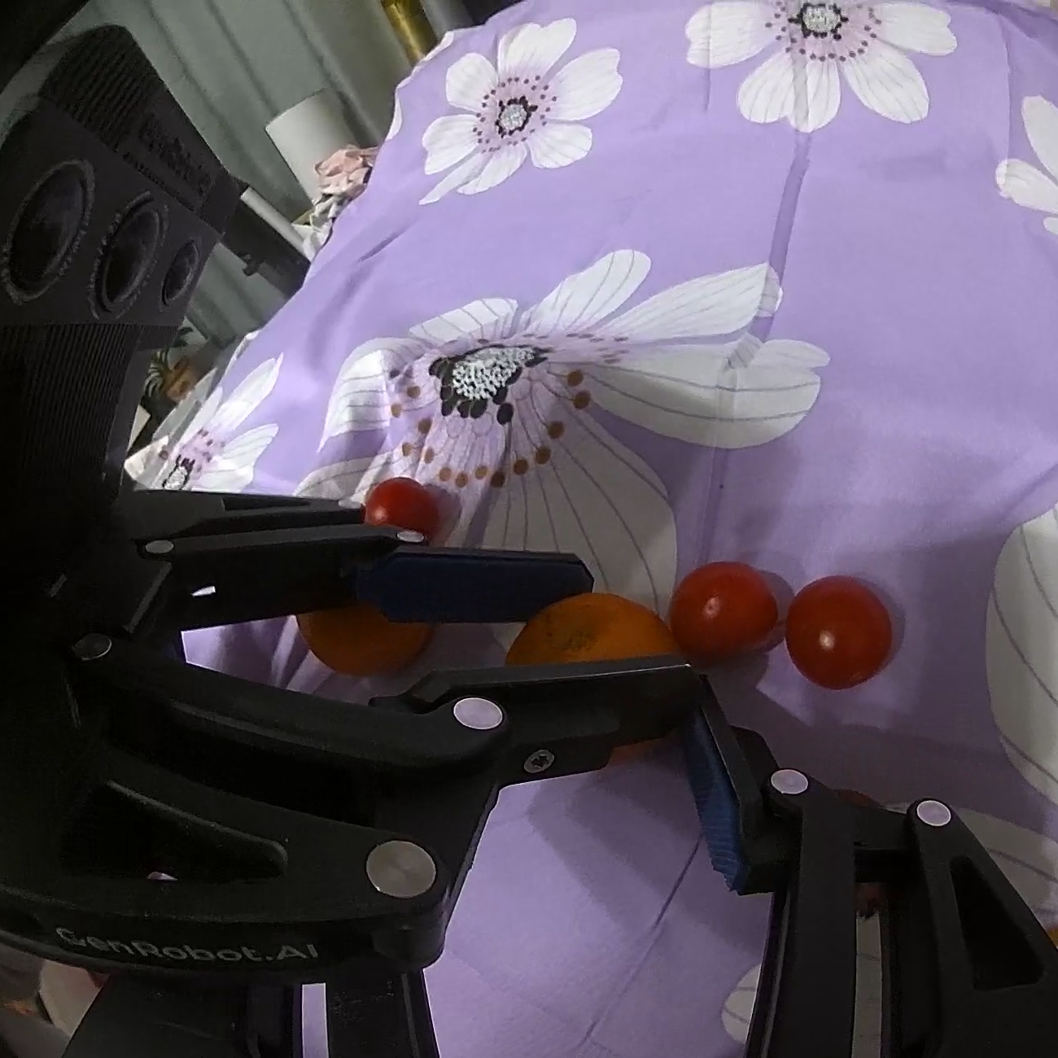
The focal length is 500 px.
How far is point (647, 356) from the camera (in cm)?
16.0
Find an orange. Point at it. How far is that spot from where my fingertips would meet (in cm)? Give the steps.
Where the fingertips would meet: at (595, 696), depth ≈ 12.9 cm
Orange: at (595, 636), depth ≈ 11.2 cm
Forward = object depth − fingertip depth = 11.2 − 12.9 = -1.7 cm
Right of the fingertips ≈ 0.0 cm
Down from the fingertips ≈ -1.9 cm
Straight-line distance = √(forward² + right² + down²) = √((-1.7)² + 0.0² + (-1.9)²) = 2.5 cm
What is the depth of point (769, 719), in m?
0.12
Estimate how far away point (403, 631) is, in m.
0.14
